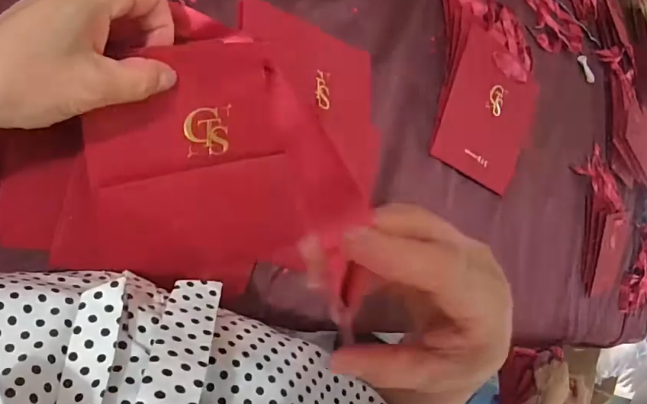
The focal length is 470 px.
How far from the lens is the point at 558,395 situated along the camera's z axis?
0.758m

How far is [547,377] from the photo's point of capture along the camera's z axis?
0.775 m

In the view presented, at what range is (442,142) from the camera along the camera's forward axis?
0.440 meters

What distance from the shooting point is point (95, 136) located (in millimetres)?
213

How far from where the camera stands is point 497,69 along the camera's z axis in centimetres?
44.9

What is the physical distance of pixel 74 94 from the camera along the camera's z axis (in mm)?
161

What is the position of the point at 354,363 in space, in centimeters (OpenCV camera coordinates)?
(1.5, 6.4, 18.2)

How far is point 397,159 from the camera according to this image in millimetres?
415

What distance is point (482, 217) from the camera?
1.638ft

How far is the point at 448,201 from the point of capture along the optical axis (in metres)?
0.462
